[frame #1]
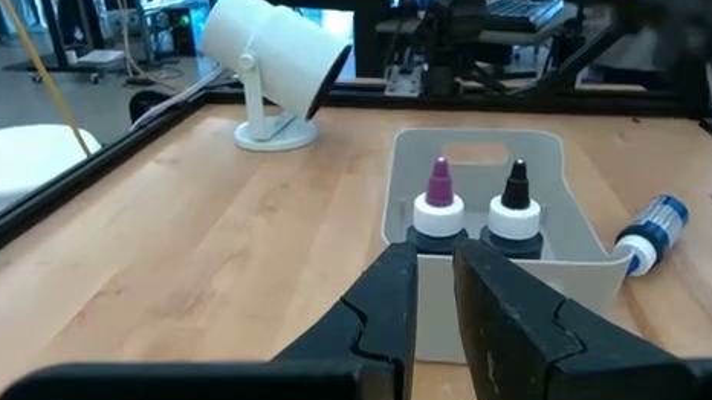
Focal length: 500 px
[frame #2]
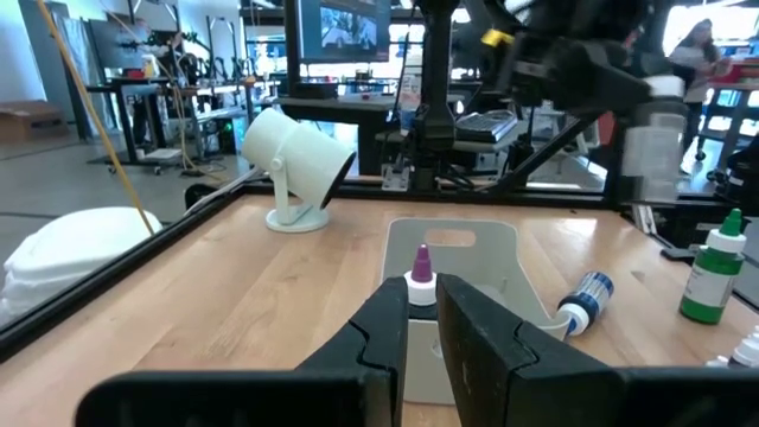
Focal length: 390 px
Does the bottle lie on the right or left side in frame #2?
Right.
